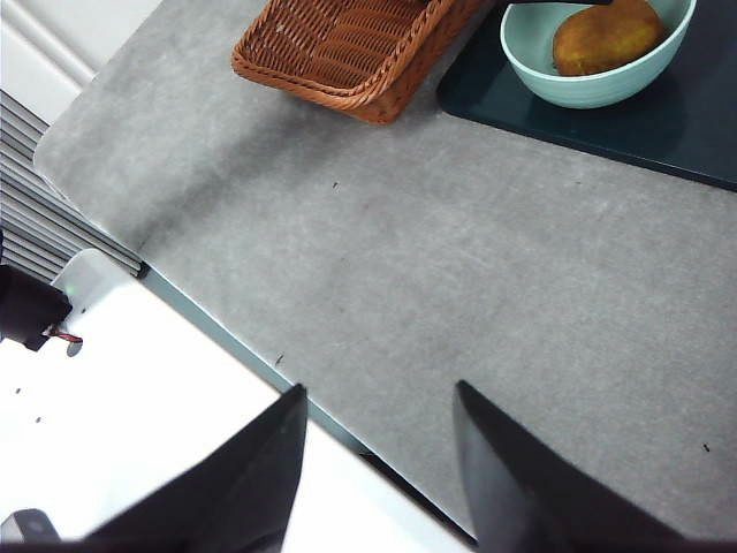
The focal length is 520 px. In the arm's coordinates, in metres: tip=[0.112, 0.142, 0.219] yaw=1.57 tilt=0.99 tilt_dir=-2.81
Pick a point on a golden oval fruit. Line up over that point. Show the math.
Golden oval fruit: pixel (607, 35)
Going straight down, the gripper lands at: (541, 506)
Offset right in the image ≈ 0.093 m
Offset up in the image ≈ 0.274 m
Image right, in the arm's axes = (cos(yaw), sin(yaw)) = (cos(1.57), sin(1.57)) = (0.001, 1.000)
Image up, in the arm's axes = (-sin(yaw), cos(yaw)) = (-1.000, 0.001)
Move = offset right · image right + offset up · image up = 0.093 · (0.001, 1.000) + 0.274 · (-1.000, 0.001) = (-0.274, 0.093) m
Goal = tip + move = (0.112, 0.142) + (-0.274, 0.093) = (-0.162, 0.235) m
Length of the move = √((-0.274)² + 0.093²) = 0.289 m
Lined up to begin with (within 0.02 m)? 0.289 ≥ 0.02, so no
